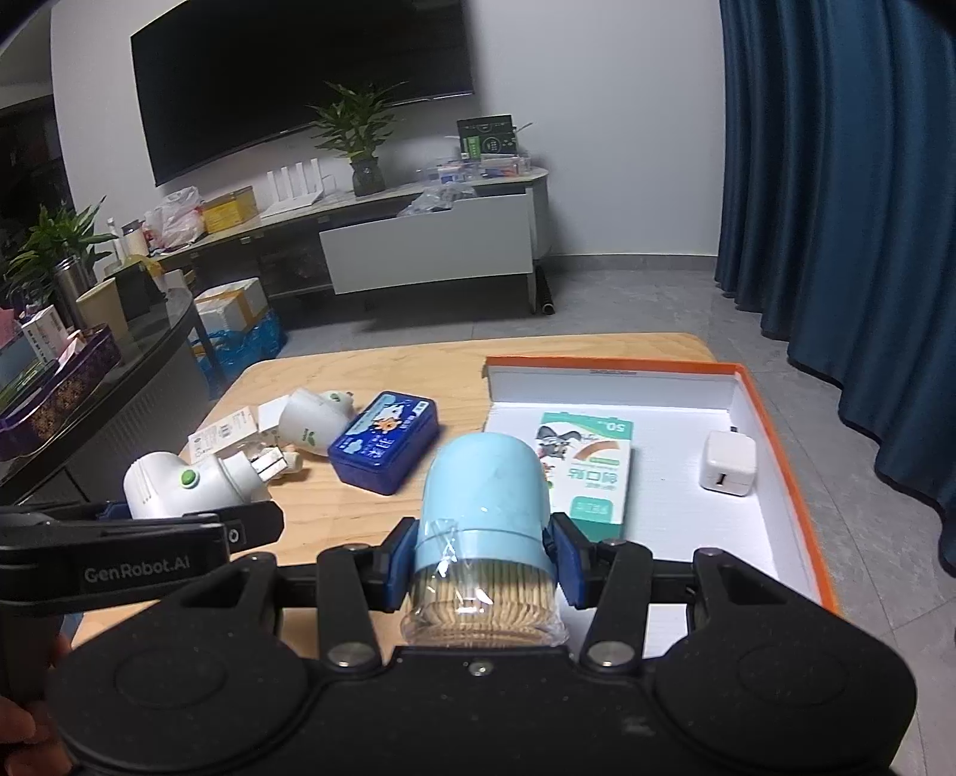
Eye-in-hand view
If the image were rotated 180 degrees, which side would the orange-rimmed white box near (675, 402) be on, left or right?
left
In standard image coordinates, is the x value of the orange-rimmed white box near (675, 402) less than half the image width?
no
